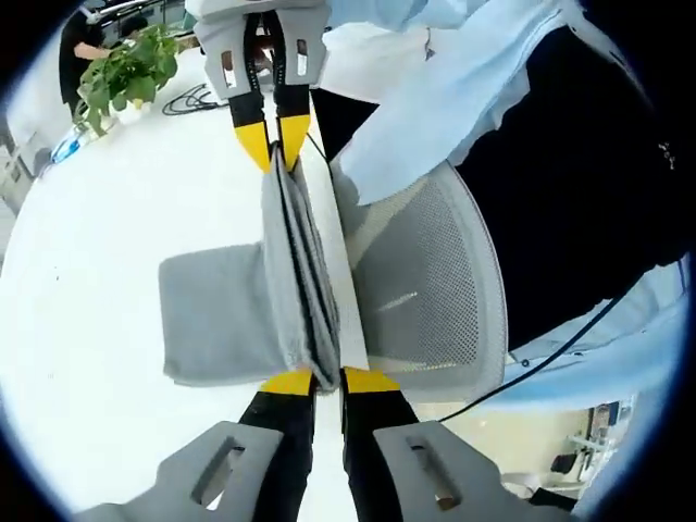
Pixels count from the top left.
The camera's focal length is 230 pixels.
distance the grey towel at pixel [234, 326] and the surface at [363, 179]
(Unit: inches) 11.6 inches
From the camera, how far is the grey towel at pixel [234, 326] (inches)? 10.5 inches
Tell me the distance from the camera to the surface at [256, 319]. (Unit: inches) 10.9 inches
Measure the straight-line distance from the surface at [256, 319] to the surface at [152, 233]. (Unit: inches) 9.1 inches
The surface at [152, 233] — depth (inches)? 11.1 inches
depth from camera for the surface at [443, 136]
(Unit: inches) 9.2 inches
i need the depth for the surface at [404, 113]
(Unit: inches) 10.3 inches
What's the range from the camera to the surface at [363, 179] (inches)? 14.2 inches
